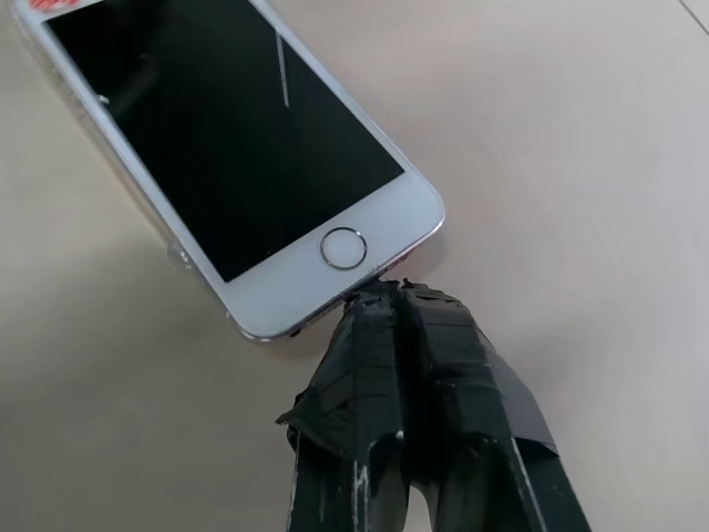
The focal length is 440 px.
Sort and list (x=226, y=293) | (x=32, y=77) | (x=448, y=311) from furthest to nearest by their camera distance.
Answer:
(x=32, y=77)
(x=226, y=293)
(x=448, y=311)

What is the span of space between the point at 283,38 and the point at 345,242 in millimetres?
67

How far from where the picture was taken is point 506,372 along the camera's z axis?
0.065m

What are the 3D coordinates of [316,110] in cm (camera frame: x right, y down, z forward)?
(-0.9, -4.3, 12.0)

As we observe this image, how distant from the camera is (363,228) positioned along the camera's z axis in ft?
0.361

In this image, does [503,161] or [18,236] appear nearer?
[18,236]

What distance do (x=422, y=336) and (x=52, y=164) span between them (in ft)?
0.353

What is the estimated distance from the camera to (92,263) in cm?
10.8

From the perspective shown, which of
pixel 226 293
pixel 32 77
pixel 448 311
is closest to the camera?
pixel 448 311

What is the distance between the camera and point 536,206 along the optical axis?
0.134 m

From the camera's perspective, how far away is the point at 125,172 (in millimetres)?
107

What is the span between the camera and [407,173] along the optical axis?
11.8cm

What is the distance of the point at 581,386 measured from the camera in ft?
0.383

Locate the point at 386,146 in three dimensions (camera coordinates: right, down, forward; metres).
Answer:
(0.010, -0.032, 0.120)

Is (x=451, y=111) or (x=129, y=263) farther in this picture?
(x=451, y=111)

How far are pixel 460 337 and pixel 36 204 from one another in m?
0.110

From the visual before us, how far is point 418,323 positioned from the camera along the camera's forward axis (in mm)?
72

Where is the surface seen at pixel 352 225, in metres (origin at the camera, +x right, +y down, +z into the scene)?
(0.001, -0.010, 0.110)

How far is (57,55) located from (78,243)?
0.052m

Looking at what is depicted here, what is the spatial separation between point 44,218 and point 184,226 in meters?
0.039

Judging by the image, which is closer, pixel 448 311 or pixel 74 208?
pixel 448 311

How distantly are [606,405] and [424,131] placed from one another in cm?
9.3

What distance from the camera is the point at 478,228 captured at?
127 millimetres
